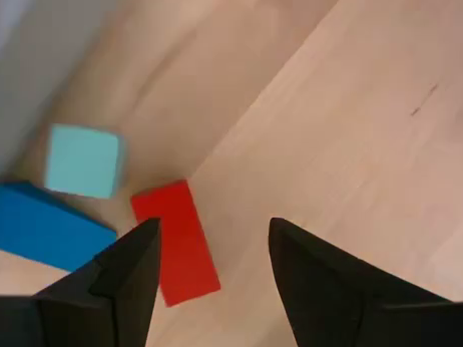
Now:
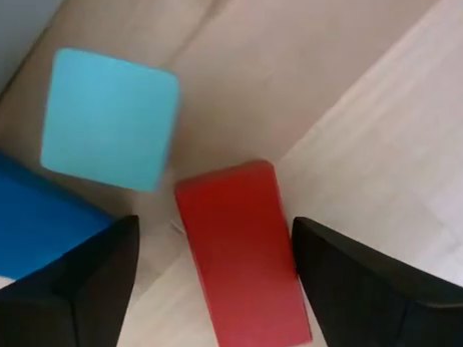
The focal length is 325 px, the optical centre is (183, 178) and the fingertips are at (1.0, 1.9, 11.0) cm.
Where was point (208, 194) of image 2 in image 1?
[147, 199]
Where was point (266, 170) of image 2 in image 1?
[183, 185]
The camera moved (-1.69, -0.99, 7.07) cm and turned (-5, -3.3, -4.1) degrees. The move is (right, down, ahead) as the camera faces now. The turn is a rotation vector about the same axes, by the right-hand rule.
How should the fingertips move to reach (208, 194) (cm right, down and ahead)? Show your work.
Match in image 1: (147, 199)
Lens distortion: small
Without the rotation = (147, 199) rotated by (5, 3.3, 4.1) degrees = (165, 169)
Disparity in x = 165 - 208 = -43 px
Pixels from centre = 165 - 183 = -18 px
Depth = (focal length · move right - pixels from centre · move ahead) / disparity = (325 · (-1.69) - (-18) · 7.07) / (-43) = (-549.25 - (-127.26)) / (-43) = -421.99 / (-43) = 9.8 cm
Right of the camera = (x - centre x) · depth / focal length = (208 - 183) · 9.8 / 325 = 0.8 cm
Down from the camera = (y - centre y) · depth / focal length = (194 - 178) · 9.8 / 325 = 0.5 cm
Offset = (right, down, depth) - fingertips = (0.8, 0.5, 9.8) - (1.0, 1.9, 11.0) = (-0.2, -1.4, -1.2) cm
Between the fingers? maybe
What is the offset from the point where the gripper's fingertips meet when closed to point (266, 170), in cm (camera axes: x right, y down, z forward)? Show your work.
Match in image 1: (183, 185)
Lens distortion: small
Without the rotation = (183, 185) rotated by (5, 3.3, 4.1) degrees = (202, 157)
Disparity in x = 202 - 266 = -64 px
Pixels from centre = 202 - 183 = 19 px
Depth = (focal length · move right - pixels from centre · move ahead) / disparity = (325 · (-1.69) - 19 · 7.07) / (-64) = (-549.25 - 134.33) / (-64) = -683.58 / (-64) = 10.7 cm
Right of the camera = (x - centre x) · depth / focal length = (266 - 183) · 10.7 / 325 = 2.7 cm
Down from the camera = (y - centre y) · depth / focal length = (170 - 178) · 10.7 / 325 = -0.3 cm
Offset = (right, down, depth) - fingertips = (2.7, -0.3, 10.7) - (1.0, 1.9, 11.0) = (1.7, -2.2, -0.3) cm
Between the fingers? no
